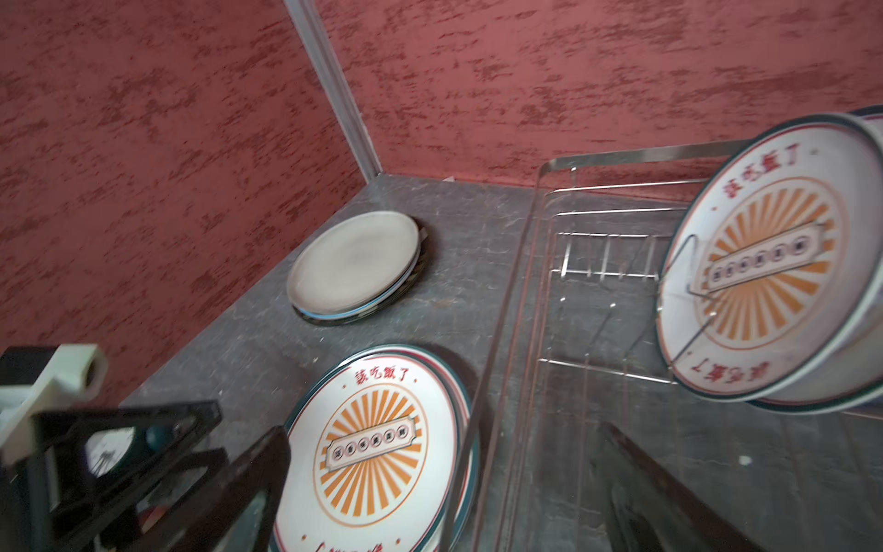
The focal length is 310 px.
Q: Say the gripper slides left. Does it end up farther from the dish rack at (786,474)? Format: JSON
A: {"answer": true}
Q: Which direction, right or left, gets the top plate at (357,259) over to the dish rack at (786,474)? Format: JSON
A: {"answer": "right"}
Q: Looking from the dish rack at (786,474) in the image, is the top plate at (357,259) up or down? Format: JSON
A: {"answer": "up"}
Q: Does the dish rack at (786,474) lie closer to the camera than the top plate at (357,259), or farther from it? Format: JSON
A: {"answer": "closer"}
